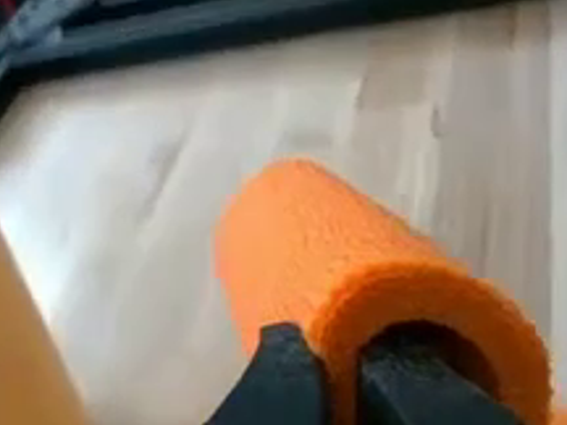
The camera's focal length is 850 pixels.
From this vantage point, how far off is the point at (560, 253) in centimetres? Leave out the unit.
30.2
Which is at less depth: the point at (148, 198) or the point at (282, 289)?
point at (282, 289)
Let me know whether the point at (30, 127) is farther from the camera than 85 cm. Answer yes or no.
no
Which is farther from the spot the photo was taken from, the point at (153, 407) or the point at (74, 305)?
point at (74, 305)
